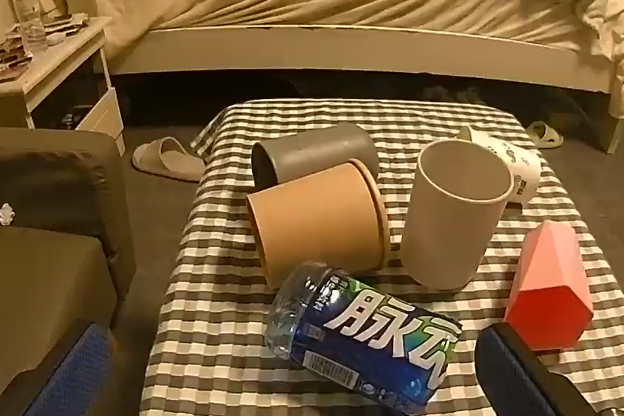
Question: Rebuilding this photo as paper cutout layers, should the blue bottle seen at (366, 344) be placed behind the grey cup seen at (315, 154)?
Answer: no

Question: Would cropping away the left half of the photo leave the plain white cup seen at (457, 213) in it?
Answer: yes

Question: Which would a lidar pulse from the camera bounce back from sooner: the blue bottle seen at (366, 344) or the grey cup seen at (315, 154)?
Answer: the blue bottle

